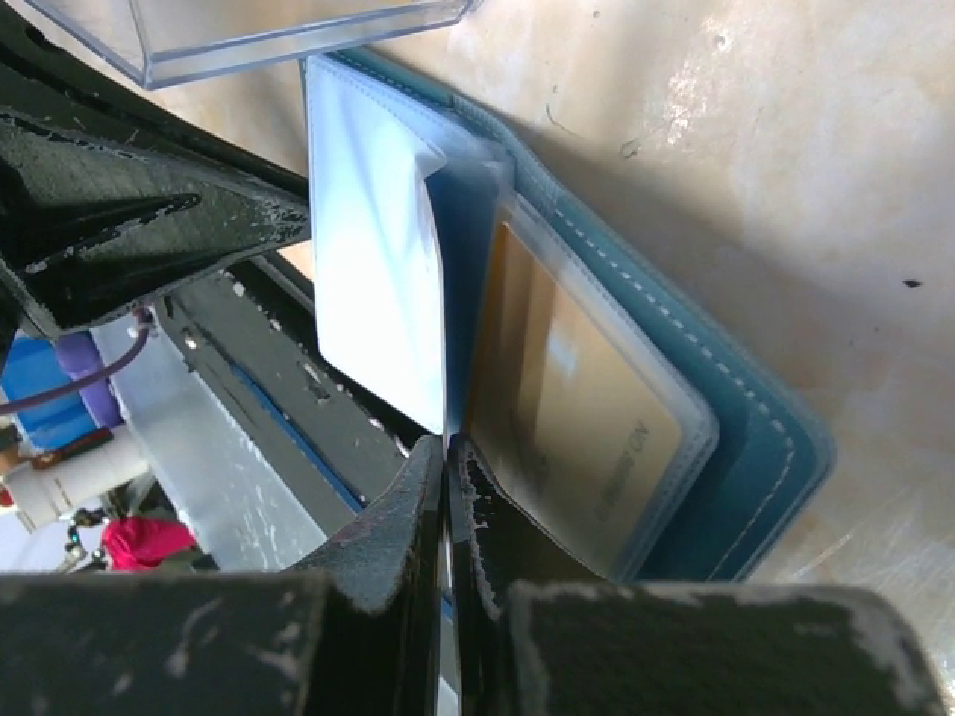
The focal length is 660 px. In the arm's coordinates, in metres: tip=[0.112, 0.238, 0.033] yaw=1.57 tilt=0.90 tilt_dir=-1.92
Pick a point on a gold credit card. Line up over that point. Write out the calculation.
Gold credit card: at (570, 420)
Going straight down, the gripper lands at: (492, 421)
Offset right in the image ≈ 0.022 m
Offset up in the image ≈ 0.015 m
Image right, in the arm's axes = (cos(yaw), sin(yaw)) = (cos(1.57), sin(1.57)) = (0.001, 1.000)
Image up, in the arm's axes = (-sin(yaw), cos(yaw)) = (-1.000, 0.001)
Move = offset right × image right + offset up × image up = 0.022 × (0.001, 1.000) + 0.015 × (-1.000, 0.001) = (-0.015, 0.022) m
Target = tip + move = (0.112, 0.238) + (-0.015, 0.022) = (0.097, 0.260) m
Distance to move = √((-0.015)² + 0.022²) = 0.027 m
Lined up before the move (within 0.02 m)? 0.027 ≥ 0.02, so no
